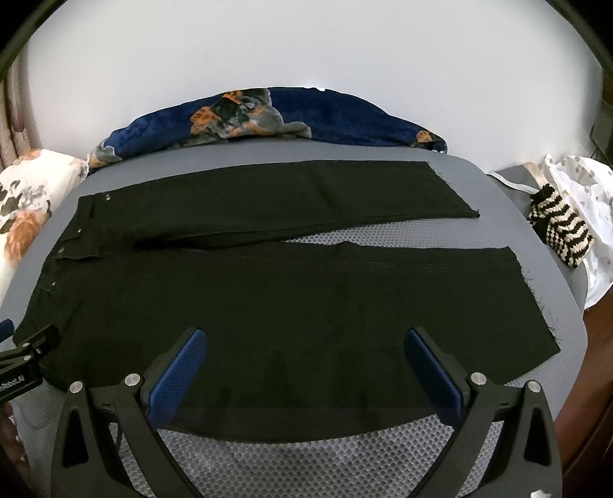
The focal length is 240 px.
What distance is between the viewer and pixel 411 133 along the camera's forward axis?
490 millimetres

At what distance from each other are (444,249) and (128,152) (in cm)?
76.8

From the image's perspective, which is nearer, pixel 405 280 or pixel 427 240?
pixel 405 280

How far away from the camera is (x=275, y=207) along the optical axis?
11.84 inches

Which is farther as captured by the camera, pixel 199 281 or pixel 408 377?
pixel 199 281

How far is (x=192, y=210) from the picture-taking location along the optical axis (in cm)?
29.1

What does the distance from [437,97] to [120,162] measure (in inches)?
36.84

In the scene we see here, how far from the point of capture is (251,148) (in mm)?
471

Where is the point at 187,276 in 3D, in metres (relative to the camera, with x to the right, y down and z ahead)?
(-0.116, 0.020, 0.214)

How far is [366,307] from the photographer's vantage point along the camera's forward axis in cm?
19.5

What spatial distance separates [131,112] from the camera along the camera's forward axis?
1.575 feet

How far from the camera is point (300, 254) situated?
238mm

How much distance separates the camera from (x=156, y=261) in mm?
225

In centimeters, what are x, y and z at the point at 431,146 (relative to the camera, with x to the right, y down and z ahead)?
(34.8, -29.6, 51.1)

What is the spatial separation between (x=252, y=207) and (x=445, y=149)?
56.9 cm

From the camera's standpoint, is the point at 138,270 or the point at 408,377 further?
the point at 138,270

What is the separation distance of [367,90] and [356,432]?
67.1 centimetres

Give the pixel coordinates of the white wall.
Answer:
(306, 49)
